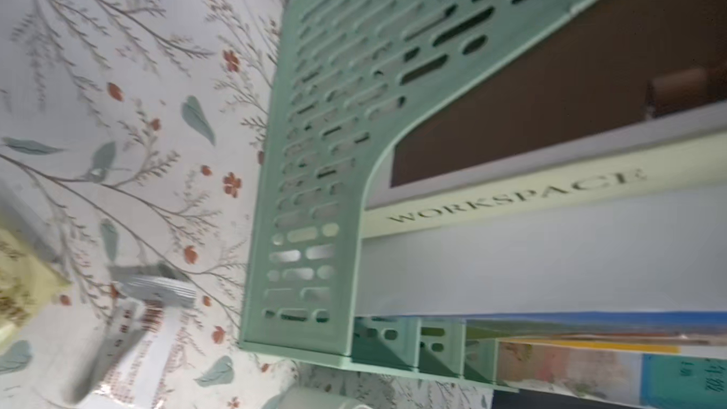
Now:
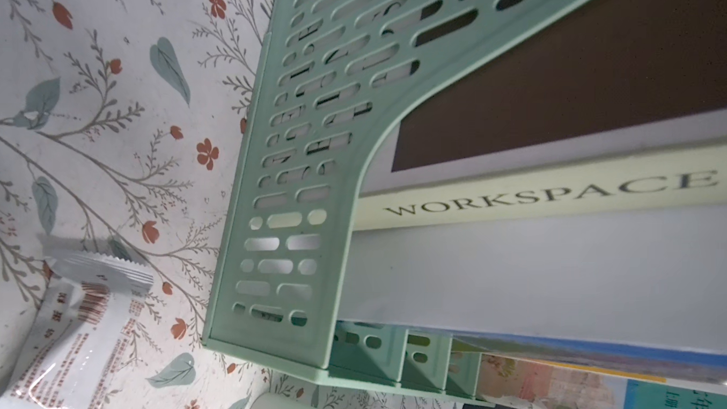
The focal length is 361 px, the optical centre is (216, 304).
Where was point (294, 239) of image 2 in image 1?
[312, 250]
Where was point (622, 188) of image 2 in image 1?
[575, 187]
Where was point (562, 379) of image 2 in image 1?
[579, 359]
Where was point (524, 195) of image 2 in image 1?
[499, 198]
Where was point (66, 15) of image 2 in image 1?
[117, 91]
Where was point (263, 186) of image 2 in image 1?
[282, 207]
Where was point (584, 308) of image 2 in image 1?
[560, 286]
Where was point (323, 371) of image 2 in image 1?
[346, 358]
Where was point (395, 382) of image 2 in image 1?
[413, 368]
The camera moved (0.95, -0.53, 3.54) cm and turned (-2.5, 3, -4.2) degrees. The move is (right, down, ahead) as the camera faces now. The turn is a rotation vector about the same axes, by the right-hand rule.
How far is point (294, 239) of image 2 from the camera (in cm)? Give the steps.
Match in image 1: (312, 250)
Lens distortion: small
Corrected for the turn = (312, 250) rotated by (2.5, -3, 4.2) degrees = (297, 241)
Parallax in x = 297 - 294 = 3 px, too small to triangulate
Estimated depth ~ 19.0 cm
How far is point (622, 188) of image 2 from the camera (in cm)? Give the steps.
Match in image 1: (575, 187)
Lens distortion: small
Corrected for the turn = (575, 187) rotated by (2.5, -3, 4.2) degrees = (551, 201)
Parallax in x = 551 - 622 = -71 px
Pixels from centre = 551 - 216 = 335 px
Depth = (focal length * move right - pixels from centre * move ahead) / parallax = (361 * 0.95 - 335 * 3.54) / (-71) = (342.95 - 1185.9) / (-71) = -842.95 / (-71) = 11.9 cm
